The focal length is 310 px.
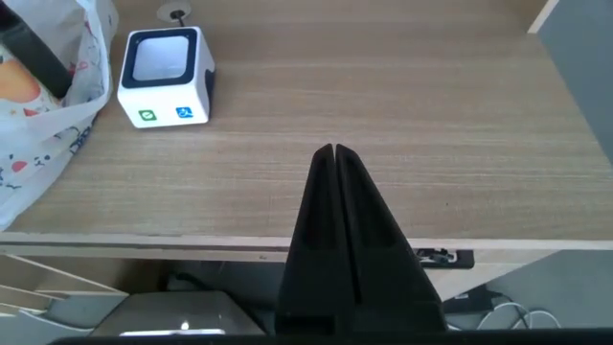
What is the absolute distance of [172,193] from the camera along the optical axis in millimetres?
333

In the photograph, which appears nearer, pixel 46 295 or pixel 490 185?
pixel 490 185

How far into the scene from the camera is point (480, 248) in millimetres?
344

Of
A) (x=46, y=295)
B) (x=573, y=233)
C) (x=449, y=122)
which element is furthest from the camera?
(x=46, y=295)

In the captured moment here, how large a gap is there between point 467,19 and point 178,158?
51.1 centimetres

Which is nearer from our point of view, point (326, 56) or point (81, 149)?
point (81, 149)

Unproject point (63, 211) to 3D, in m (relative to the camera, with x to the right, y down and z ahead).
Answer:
(-0.249, 0.041, 0.317)

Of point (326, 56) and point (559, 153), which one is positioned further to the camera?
point (326, 56)

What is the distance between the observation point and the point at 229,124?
0.389 m

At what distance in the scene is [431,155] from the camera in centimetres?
38.3

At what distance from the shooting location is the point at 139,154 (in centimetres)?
35.9

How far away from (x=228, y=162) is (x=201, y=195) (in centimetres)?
5.0

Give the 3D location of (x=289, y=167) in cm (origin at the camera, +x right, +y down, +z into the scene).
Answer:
(-1.9, -0.5, 35.9)

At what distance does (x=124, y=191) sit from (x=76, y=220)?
0.051 m

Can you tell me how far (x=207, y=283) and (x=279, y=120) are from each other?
69.3 cm

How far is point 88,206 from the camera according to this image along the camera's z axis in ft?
1.052

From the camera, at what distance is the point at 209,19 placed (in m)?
0.517

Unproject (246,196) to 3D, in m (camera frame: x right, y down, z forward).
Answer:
(-0.064, 0.027, 0.336)

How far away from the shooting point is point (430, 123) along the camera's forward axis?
0.409m

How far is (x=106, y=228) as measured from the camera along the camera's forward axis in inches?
12.15

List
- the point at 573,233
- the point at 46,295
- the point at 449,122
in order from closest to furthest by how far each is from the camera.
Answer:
the point at 573,233, the point at 449,122, the point at 46,295

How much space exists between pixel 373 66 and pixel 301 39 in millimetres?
123

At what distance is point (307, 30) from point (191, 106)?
0.837 ft
